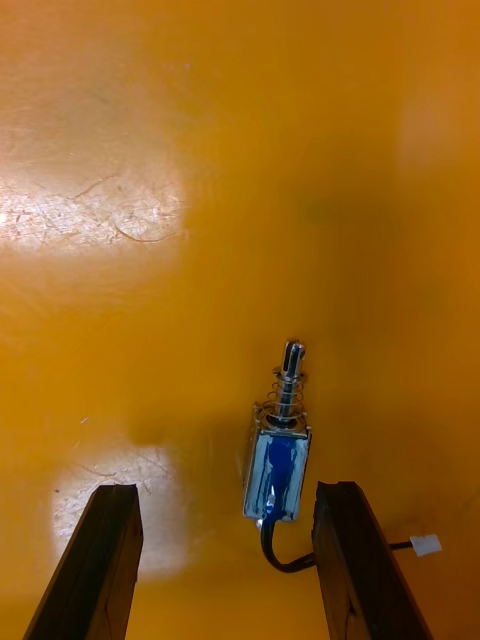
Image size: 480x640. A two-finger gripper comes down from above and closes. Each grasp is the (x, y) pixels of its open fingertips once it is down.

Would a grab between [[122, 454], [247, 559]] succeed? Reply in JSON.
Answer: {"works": false, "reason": "slips"}

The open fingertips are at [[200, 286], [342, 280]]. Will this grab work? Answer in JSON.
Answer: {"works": false, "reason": "misses"}

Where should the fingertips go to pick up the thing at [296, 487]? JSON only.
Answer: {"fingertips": [[205, 457], [340, 471]]}

